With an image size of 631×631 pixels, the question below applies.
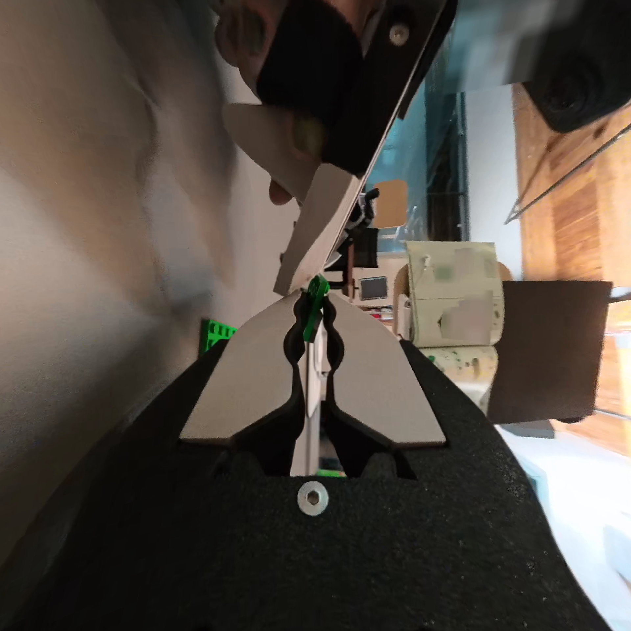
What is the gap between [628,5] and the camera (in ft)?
0.284

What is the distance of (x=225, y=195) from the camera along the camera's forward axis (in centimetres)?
15.1

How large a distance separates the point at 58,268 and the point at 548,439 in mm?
4390

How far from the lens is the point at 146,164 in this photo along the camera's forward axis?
93 mm

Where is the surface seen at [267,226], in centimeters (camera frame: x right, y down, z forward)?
(-4.1, -7.4, 22.2)

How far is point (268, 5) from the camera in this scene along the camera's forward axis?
0.095 metres

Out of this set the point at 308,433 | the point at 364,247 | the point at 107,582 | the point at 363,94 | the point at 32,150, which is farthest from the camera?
the point at 364,247

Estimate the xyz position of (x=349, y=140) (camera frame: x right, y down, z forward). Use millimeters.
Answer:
(11, -58, 88)

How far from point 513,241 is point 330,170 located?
15.374ft

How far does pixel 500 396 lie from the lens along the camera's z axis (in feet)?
1.703

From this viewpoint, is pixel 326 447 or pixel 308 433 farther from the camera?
pixel 326 447

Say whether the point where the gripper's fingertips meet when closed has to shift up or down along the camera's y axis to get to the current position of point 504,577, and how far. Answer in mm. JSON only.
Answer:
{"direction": "down", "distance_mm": 50}

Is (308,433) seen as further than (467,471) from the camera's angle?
Yes

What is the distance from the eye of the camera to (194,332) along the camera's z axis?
12.2 centimetres

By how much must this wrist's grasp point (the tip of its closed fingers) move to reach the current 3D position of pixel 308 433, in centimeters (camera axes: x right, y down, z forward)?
(-1.3, 21.8, 32.3)

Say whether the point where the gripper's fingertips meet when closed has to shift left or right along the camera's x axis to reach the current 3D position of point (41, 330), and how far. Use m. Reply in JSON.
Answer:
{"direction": "left", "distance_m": 0.064}

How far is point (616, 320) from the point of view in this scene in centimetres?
217.1

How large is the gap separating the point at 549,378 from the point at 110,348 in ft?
2.326

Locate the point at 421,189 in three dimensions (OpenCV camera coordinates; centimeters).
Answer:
(165.4, -196.7, 413.2)

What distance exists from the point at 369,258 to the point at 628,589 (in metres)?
3.448

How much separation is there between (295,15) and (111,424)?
14.1 centimetres

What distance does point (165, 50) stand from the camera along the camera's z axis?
10.1 cm

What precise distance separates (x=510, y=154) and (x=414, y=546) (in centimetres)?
532.3

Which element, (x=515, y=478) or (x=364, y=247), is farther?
(x=364, y=247)

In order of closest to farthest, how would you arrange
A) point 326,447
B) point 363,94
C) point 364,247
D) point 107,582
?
1. point 107,582
2. point 363,94
3. point 364,247
4. point 326,447

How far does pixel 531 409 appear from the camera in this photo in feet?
1.760

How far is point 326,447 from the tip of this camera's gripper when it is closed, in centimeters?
360.2
